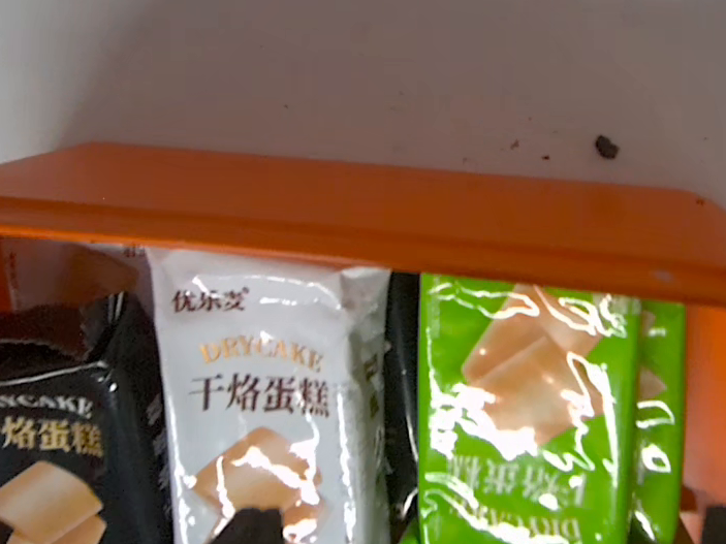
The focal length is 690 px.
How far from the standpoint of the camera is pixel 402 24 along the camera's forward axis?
151mm

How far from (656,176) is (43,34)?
149 millimetres

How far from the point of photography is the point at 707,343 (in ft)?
0.499

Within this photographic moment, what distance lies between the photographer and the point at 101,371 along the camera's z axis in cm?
15.6

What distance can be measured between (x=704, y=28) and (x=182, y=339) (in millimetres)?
125

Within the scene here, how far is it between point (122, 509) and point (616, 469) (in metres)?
0.105

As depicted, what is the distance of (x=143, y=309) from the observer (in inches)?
6.26

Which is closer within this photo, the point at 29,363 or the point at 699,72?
the point at 699,72

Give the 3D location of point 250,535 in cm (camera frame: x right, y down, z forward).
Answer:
(-1.3, 3.0, 9.7)

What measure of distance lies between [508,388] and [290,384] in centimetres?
4.4

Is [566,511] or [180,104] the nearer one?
[566,511]

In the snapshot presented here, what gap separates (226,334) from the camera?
0.152m

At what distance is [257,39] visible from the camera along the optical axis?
0.532 feet

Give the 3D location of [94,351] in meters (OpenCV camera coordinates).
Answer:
(-0.052, 0.013, 0.155)

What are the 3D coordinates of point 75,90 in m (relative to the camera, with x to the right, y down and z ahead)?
(-0.068, -0.043, 0.180)

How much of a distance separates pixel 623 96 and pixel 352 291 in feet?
0.229

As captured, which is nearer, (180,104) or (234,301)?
(234,301)

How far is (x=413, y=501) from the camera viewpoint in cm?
16.5

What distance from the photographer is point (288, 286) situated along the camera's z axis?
0.144 m

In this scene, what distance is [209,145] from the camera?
0.174m
